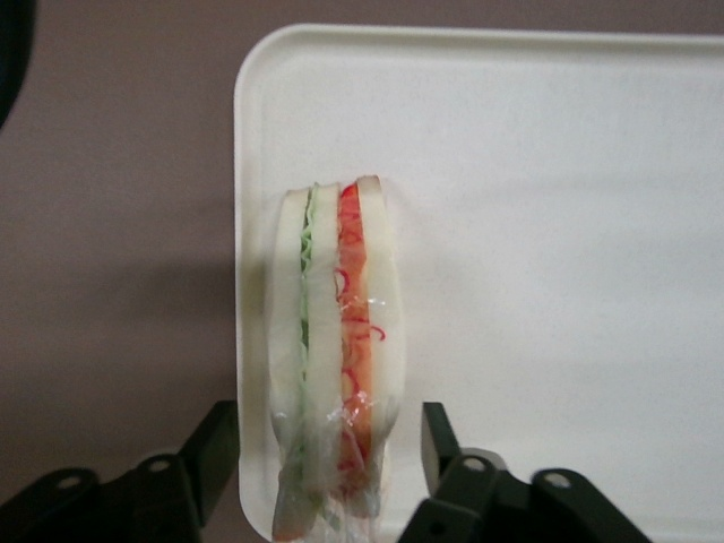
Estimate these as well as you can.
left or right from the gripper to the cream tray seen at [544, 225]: right
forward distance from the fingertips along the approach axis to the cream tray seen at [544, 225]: 0.069 m
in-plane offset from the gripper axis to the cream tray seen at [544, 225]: right by 0.103 m and up by 0.068 m
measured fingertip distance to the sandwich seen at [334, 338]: 0.030 m
